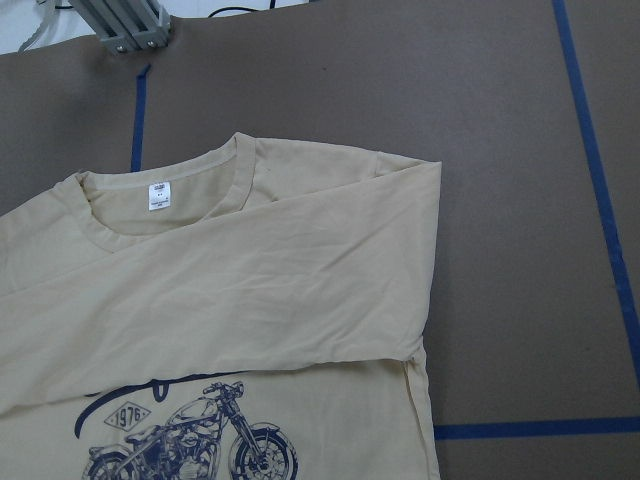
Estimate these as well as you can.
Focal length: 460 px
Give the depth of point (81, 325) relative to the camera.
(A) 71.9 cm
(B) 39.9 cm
B
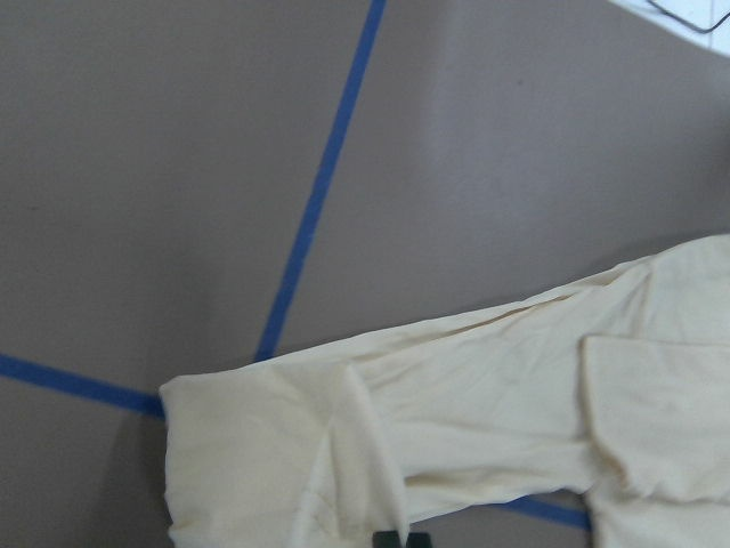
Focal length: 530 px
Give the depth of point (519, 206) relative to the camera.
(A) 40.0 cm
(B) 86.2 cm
A
